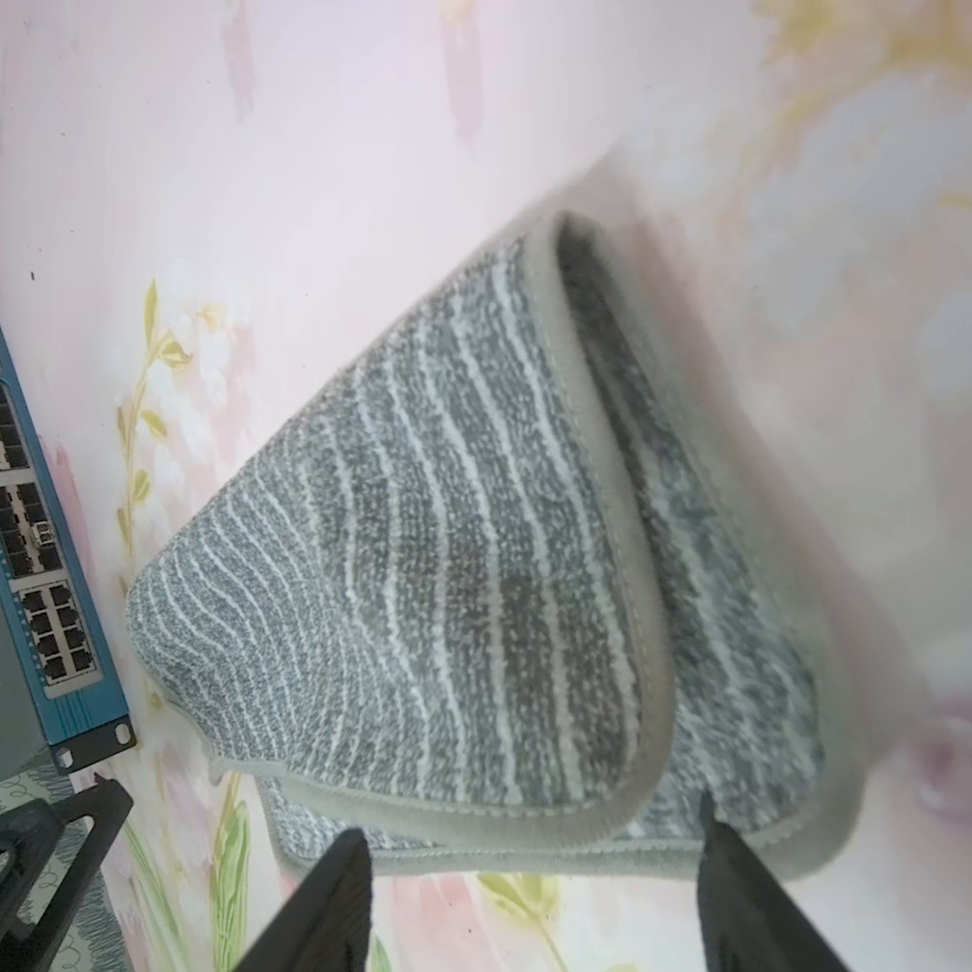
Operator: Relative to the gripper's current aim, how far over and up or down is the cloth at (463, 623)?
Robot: You point straight at the cloth after moving 1.7 cm left and 0.5 cm up.
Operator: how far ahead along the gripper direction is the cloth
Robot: The forward offset of the cloth from the gripper's fingertips along the gripper's pointing direction is 5.5 cm.
